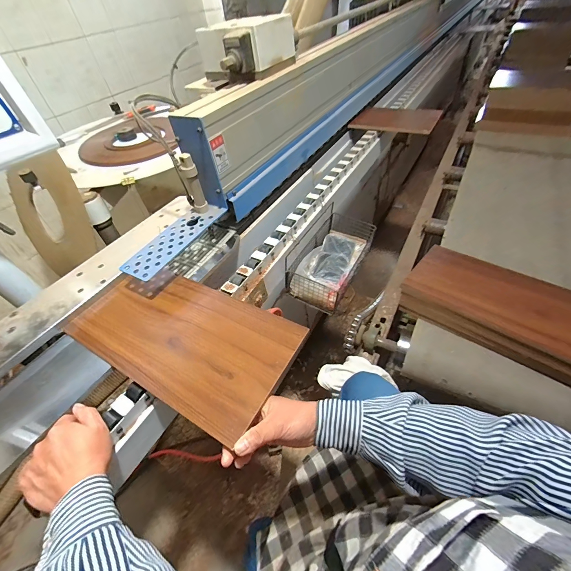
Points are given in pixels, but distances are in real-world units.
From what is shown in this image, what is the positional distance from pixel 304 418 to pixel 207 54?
777 mm

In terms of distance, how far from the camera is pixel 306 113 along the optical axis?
80.2 centimetres

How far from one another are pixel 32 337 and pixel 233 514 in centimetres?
94.0

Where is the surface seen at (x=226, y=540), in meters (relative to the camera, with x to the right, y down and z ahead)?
(-0.199, 0.869, 0.991)

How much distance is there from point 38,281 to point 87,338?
201.5 centimetres

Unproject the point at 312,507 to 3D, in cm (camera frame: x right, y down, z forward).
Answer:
(5.4, 44.0, 57.6)

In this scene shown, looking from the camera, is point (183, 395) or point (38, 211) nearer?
point (183, 395)

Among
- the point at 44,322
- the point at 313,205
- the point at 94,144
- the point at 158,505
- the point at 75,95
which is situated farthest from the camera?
the point at 75,95

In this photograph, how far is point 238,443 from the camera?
0.343m

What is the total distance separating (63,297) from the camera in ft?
1.786

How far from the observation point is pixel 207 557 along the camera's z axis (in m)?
0.950

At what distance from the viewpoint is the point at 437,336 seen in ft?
2.283

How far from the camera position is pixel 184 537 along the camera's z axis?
94.3 cm

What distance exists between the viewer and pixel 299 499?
0.588 metres

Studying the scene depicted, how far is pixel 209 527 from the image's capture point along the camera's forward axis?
990 millimetres

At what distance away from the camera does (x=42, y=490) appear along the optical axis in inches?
12.97

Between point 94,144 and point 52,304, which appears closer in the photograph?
point 52,304

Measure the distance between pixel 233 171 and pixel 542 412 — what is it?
82.6cm

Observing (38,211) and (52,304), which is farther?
(38,211)

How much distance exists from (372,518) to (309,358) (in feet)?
3.265

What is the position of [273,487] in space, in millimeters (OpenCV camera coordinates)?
(-44, 763, 1100)

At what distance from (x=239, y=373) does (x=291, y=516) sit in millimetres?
379

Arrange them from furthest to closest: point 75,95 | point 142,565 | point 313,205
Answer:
point 75,95, point 313,205, point 142,565
